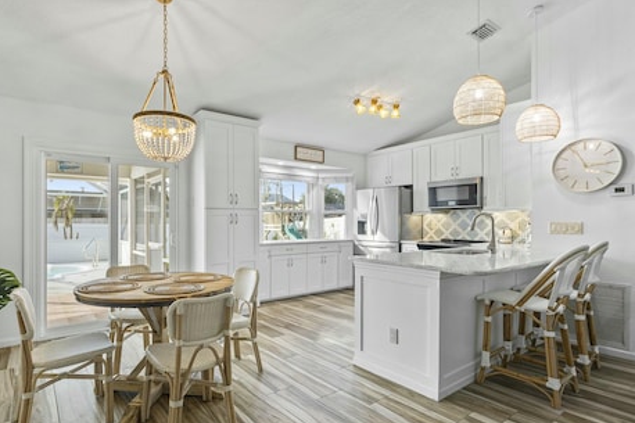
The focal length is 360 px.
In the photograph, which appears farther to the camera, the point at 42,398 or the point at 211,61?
the point at 211,61

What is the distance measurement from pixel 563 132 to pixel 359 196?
3.22 metres

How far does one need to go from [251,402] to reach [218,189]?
277 centimetres

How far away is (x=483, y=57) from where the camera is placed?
4563mm

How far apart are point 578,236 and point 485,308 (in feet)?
5.06

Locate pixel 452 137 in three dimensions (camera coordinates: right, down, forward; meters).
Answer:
(1.94, -1.07, 5.59)

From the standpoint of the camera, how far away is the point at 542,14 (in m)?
3.80

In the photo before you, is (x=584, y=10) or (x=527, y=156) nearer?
(x=584, y=10)

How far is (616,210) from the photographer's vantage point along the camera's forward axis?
3.46 m

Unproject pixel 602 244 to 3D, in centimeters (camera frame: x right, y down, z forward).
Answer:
(201, 25, 282)

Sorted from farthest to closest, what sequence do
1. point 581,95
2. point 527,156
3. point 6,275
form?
point 527,156 → point 581,95 → point 6,275

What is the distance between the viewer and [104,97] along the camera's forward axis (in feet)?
12.1

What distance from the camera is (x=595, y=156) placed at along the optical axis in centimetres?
355

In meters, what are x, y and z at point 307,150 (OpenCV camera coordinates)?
(-0.21, -1.00, 6.04)

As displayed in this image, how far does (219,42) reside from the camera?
3269mm

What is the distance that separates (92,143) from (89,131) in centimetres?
14

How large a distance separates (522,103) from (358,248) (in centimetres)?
323

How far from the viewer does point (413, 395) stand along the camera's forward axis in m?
2.53

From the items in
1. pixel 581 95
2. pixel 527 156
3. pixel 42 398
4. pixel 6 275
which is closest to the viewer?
pixel 42 398

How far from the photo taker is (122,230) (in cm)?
407

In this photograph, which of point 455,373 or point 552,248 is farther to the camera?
point 552,248

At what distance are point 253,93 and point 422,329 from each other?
10.4ft

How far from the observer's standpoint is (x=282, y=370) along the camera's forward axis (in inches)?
113
